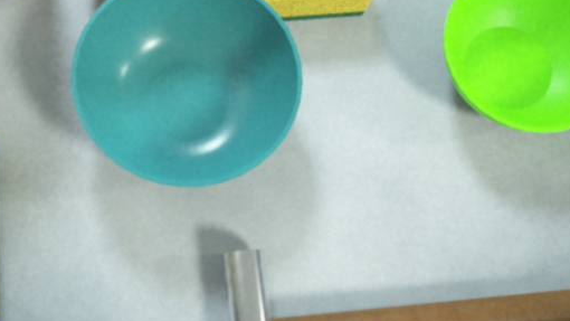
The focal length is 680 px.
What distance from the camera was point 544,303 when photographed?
1.461ft

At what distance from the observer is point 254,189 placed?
18.12 inches

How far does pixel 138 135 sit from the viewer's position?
44.9cm

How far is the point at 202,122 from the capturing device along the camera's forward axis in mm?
463

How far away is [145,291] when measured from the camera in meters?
0.429

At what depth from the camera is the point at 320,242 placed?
0.458 m

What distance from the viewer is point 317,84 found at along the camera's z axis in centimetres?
48.9

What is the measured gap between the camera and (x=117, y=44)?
450mm
